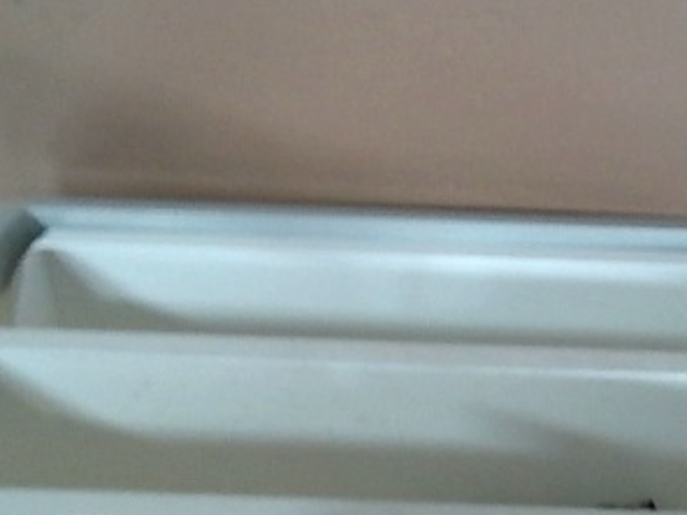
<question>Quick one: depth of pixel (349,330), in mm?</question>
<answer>328 millimeters</answer>
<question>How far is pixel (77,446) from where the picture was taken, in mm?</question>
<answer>275 millimeters</answer>
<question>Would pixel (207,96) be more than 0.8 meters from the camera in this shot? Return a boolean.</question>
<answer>false</answer>
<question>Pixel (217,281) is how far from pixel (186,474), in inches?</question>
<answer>2.8 inches</answer>
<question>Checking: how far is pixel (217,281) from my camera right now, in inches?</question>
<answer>12.7 inches</answer>
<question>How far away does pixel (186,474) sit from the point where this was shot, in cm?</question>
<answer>27.9 centimeters</answer>
